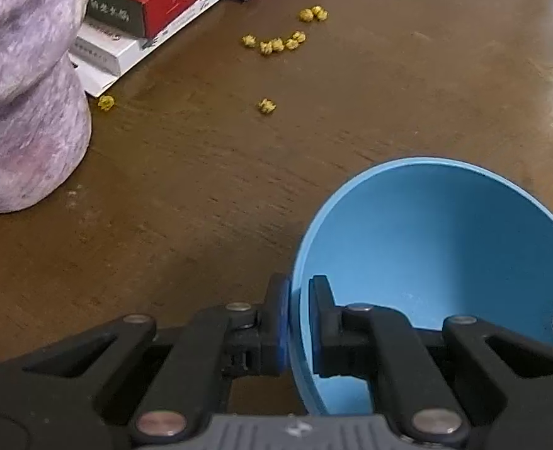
In this image, the depth of the spot at column 523, row 4 is roughly 44.4 cm.
Relative to the camera, the spot at column 72, row 315 sits at a depth of 24.3 cm.
The spot at column 526, row 19 lies at a distance from the spot at column 484, row 353 of about 48.9 cm.
From the lens, the spot at column 526, row 19 is about 42.9 cm away.
The camera sees the spot at column 2, row 266 at a depth of 25.0 cm.
Of the spot at column 279, row 24 and the spot at column 207, row 266, the one in front from the camera's view is the spot at column 207, row 266.
Going straight from the spot at column 279, row 24 to the spot at column 523, row 4 covers 30.3 cm.
